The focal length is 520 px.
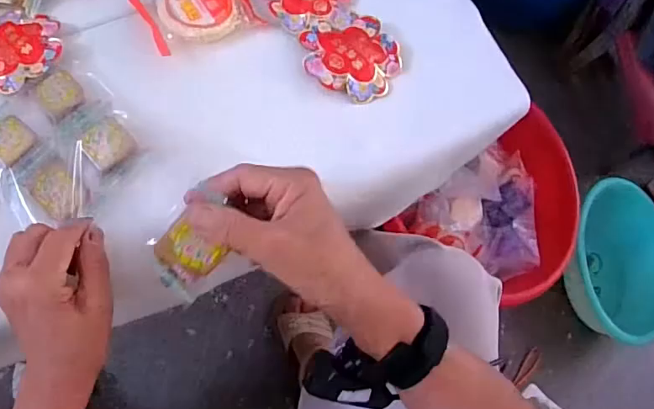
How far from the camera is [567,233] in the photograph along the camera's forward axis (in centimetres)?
95.6

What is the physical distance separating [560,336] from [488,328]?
2.329 ft

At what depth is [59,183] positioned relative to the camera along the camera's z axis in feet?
1.158

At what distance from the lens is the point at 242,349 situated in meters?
0.828

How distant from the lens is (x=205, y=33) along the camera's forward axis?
17.19 inches

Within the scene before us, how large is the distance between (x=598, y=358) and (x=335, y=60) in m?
0.936

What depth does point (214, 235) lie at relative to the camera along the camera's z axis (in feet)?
1.036

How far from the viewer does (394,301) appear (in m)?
0.331

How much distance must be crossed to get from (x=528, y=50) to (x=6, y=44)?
129.8cm

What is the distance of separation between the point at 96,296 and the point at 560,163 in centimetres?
95.1

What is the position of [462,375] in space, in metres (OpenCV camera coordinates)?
(0.104, 0.123, 0.356)

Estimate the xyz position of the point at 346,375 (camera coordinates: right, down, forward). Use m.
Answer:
(0.019, 0.123, 0.363)

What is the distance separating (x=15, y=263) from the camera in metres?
0.284

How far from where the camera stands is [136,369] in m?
0.763

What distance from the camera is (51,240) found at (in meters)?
0.295

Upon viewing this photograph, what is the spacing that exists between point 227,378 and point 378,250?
403 millimetres

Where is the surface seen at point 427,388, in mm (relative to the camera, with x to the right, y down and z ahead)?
(79, 134, 362)

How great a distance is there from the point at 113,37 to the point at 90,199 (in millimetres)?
159
